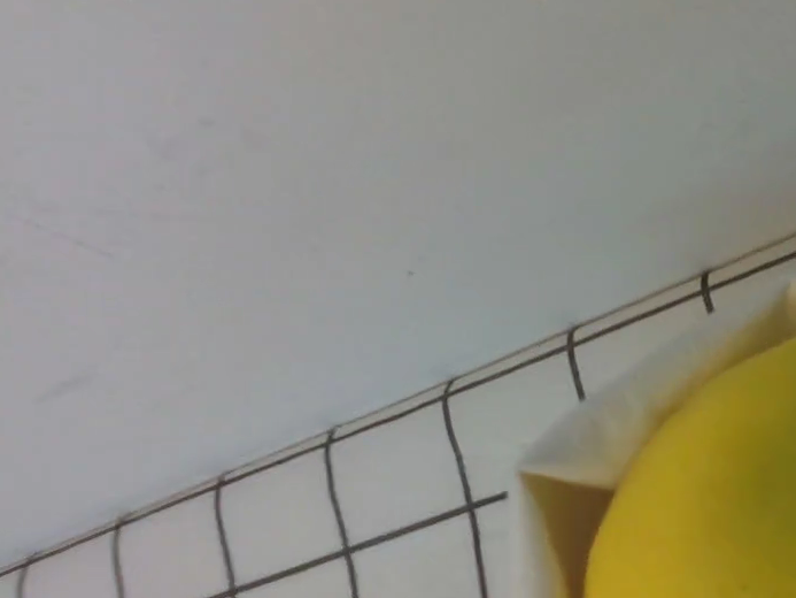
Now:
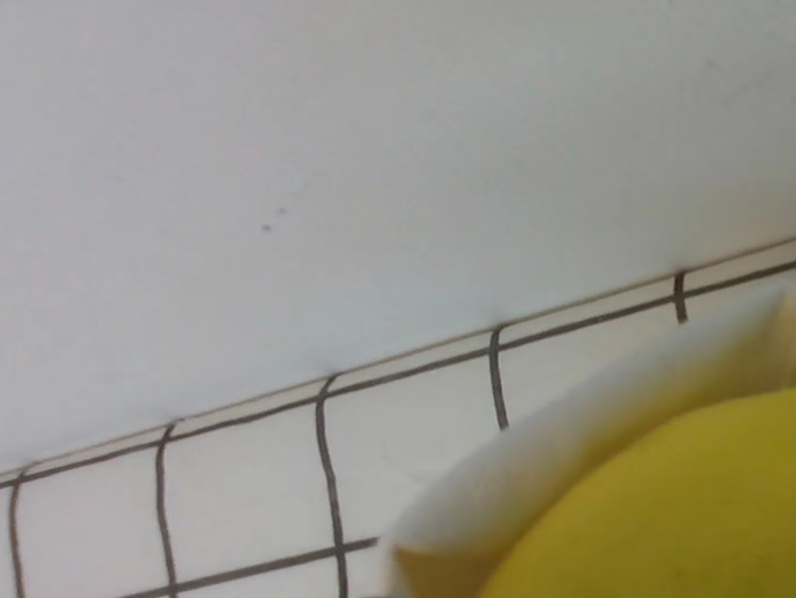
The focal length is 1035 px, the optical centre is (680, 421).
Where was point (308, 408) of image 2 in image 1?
[436, 405]
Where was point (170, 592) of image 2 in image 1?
[345, 554]
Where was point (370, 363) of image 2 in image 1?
[478, 367]
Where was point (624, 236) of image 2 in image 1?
[659, 248]
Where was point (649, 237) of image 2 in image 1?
[678, 247]
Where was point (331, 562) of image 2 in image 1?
[465, 517]
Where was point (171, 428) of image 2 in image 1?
[332, 432]
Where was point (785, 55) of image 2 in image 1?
[755, 110]
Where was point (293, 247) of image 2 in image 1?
[426, 281]
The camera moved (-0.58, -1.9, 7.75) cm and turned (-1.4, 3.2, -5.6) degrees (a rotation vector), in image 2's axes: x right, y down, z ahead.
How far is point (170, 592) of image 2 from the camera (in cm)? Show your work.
Same point in image 1: (345, 554)
Lens distortion: small
Without the rotation = (345, 554) rotated by (1.4, -3.2, 5.6) degrees = (270, 494)
Parallax in x = 270 - 170 = 100 px
Pixels from centre = 270 - 680 = -410 px
Depth = (focal length * move right - pixels from centre * move ahead) / parallax = (1035 * (-0.58) - (-410) * 7.75) / 100 = (-600.3 - (-3177.5)) / 100 = 2577.2 / 100 = 25.8 cm
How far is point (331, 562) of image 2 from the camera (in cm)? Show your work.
Same point in image 1: (465, 517)
Lens distortion: small
Without the rotation = (465, 517) rotated by (1.4, -3.2, 5.6) degrees = (397, 468)
Parallax in y = 468 - 562 = -94 px
Pixels from centre = 468 - 421 = 47 px
Depth = (focal length * move down - pixels from centre * move ahead) / parallax = (1035 * (-1.9) - 47 * 7.75) / (-94) = (-1966.5 - 364.25) / (-94) = -2330.75 / (-94) = 24.8 cm
